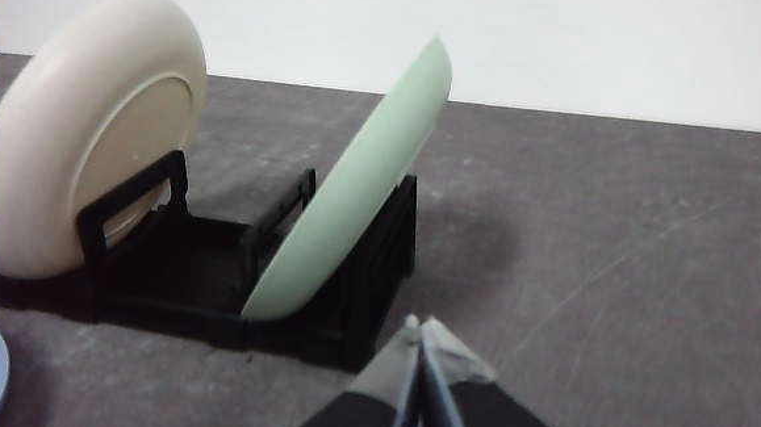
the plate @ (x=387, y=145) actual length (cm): 16.7
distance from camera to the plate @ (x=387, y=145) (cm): 27.2
